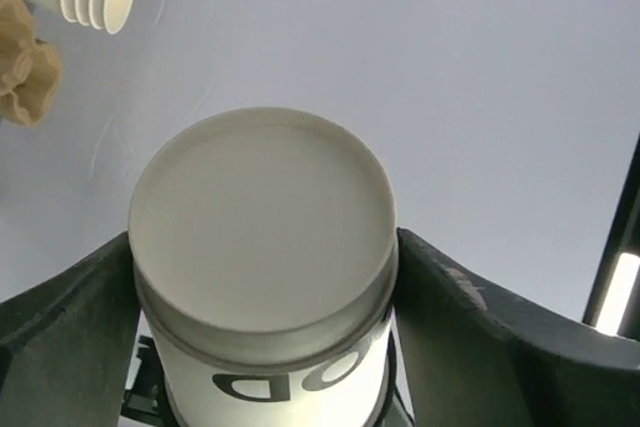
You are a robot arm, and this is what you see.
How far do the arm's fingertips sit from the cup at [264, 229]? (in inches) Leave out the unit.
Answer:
1.1
